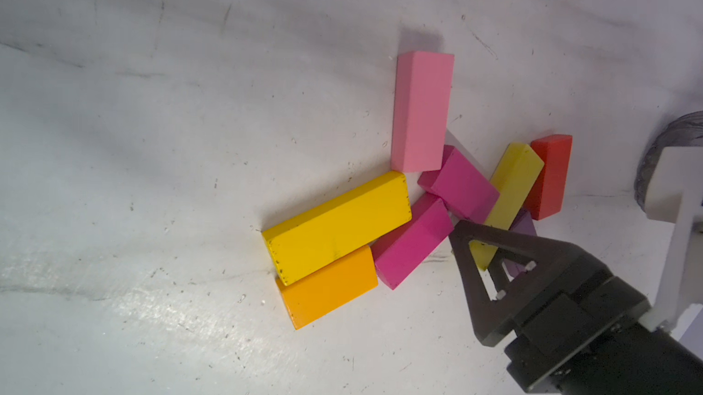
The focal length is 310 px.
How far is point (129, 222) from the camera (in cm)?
14.6
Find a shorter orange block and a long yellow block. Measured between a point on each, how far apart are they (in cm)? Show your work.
Shorter orange block: pixel (326, 287), depth ≈ 18.5 cm
Long yellow block: pixel (336, 227), depth ≈ 17.6 cm
Offset across the image ≈ 3.3 cm
Depth offset = 18.5 - 17.6 = 0.9 cm
Total distance = sqrt(offset across the image^2 + depth offset^2) = sqrt(3.3^2 + 0.9^2) = 3.4 cm
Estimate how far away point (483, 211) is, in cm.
21.9
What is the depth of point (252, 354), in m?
0.196
